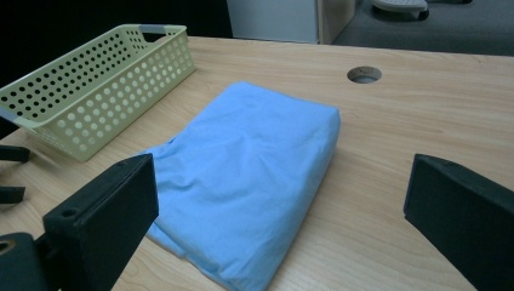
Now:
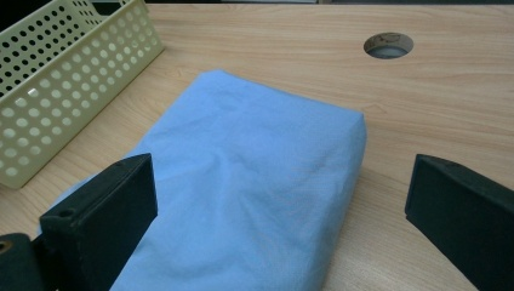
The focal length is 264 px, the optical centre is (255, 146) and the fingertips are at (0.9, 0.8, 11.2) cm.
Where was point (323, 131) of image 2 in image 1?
[312, 118]
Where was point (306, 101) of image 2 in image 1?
[302, 101]
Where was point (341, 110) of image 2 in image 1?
[324, 106]
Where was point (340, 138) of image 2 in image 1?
[323, 122]
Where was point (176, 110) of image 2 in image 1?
[212, 107]
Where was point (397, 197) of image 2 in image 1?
[361, 166]
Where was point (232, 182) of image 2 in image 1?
[252, 149]
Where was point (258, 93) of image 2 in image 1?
[271, 96]
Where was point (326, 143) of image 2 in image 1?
[314, 124]
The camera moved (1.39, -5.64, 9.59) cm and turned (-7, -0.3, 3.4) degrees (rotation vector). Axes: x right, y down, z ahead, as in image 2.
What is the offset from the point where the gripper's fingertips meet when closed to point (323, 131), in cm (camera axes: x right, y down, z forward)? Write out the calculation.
Same point in image 1: (312, 118)
Lens distortion: small
Corrected for the turn = (312, 118) rotated by (7, 0.3, -3.4) degrees = (312, 81)
Disparity in y = 81 − 131 = -50 px
Pixels from centre = 81 − 146 = -65 px
Depth = (focal length × move down − pixels from centre × move ahead) / disparity = (264 × (-5.64) − (-65) × 9.59) / (-50) = (-1488.96 − (-623.35)) / (-50) = -865.61 / (-50) = 17.3 cm
Right of the camera = (x − centre x) × depth / focal length = (323 − 255) × 17.3 / 264 = 4.5 cm
Down from the camera = (y − centre y) × depth / focal length = (131 − 146) × 17.3 / 264 = -1.0 cm
From the fingertips = (right, down, depth) − fingertips = (4.5, -1.0, 17.3) − (0.9, 0.8, 11.2) = (3.6, -1.8, 6.1) cm
Between the fingers? no
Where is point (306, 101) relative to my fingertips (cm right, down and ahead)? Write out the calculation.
Same point in image 1: (302, 101)
Lens distortion: small
Corrected for the turn = (302, 101) rotated by (7, 0.3, -3.4) degrees = (301, 64)
Disparity in y = 64 − 101 = -37 px
Pixels from centre = 64 − 146 = -82 px
Depth = (focal length × move down − pixels from centre × move ahead) / disparity = (264 × (-5.64) − (-82) × 9.59) / (-37) = (-1488.96 − (-786.38)) / (-37) = -702.58 / (-37) = 19.0 cm
Right of the camera = (x − centre x) × depth / focal length = (306 − 255) × 19.0 / 264 = 3.7 cm
Down from the camera = (y − centre y) × depth / focal length = (101 − 146) × 19.0 / 264 = -3.2 cm
From the fingertips = (right, down, depth) − fingertips = (3.7, -3.2, 19.0) − (0.9, 0.8, 11.2) = (2.8, -4.0, 7.8) cm
Between the fingers? no
